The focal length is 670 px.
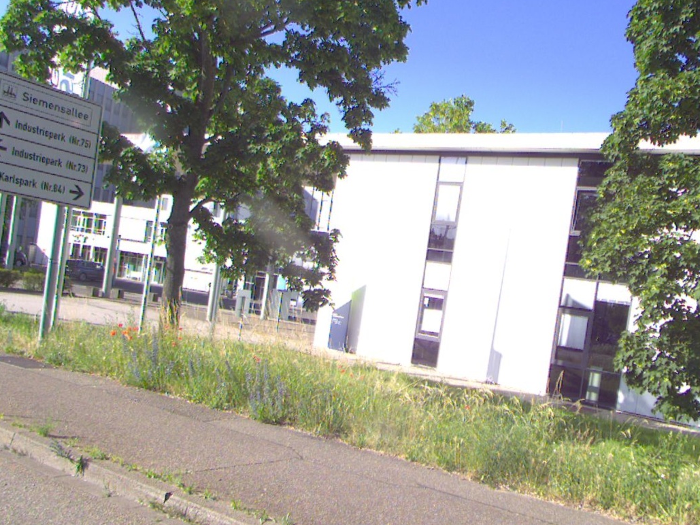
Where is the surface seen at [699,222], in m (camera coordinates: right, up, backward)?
(4.86, 0.55, -8.90)

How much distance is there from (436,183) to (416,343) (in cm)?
577

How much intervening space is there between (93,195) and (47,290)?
82.6 feet

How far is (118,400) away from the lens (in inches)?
325

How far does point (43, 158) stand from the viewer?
11893mm

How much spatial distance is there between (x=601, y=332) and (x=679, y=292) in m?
20.0

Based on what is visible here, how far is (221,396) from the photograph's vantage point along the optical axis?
28.0ft

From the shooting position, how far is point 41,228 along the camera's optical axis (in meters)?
85.1

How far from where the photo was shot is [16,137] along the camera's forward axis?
1160 centimetres

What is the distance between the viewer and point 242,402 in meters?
8.45

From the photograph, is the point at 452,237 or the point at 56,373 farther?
the point at 452,237

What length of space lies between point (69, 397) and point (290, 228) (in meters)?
8.31

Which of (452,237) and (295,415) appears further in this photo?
(452,237)

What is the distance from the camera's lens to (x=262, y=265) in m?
15.0

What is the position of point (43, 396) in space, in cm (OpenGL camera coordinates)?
(-345, -148, -800)

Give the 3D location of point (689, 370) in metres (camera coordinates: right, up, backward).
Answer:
(4.45, -1.35, -8.27)

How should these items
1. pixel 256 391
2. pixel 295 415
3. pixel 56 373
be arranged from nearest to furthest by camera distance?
1. pixel 295 415
2. pixel 256 391
3. pixel 56 373

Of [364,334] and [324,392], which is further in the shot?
[364,334]

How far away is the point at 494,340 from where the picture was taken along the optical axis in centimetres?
2267

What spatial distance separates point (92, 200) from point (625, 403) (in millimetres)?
15677

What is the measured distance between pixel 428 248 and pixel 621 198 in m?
14.6

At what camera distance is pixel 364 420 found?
761 cm

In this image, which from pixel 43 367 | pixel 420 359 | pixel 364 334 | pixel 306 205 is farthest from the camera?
pixel 420 359
